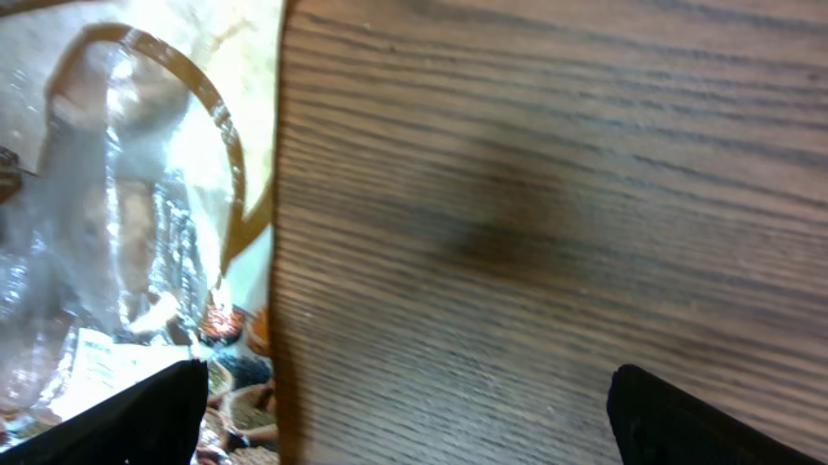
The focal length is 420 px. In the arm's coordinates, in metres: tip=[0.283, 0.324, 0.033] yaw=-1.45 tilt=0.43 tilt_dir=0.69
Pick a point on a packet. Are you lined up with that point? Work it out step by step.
Packet: pixel (139, 76)
Where the gripper would land: (440, 331)
Offset right in the image ≈ -0.090 m
Offset up in the image ≈ 0.079 m
Image right, in the arm's axes = (cos(yaw), sin(yaw)) = (cos(-1.45), sin(-1.45)) = (0.121, -0.993)
Image up, in the arm's axes = (-sin(yaw), cos(yaw)) = (0.993, 0.121)
Move = offset right * image right + offset up * image up = -0.090 * (0.121, -0.993) + 0.079 * (0.993, 0.121) = (0.068, 0.099) m
Goal = tip + move = (0.283, 0.324) + (0.068, 0.099) = (0.351, 0.423) m
Length of the move = sqrt(0.068^2 + 0.099^2) = 0.120 m
Lined up (within 0.02 m)? 0.120 >= 0.02, so no
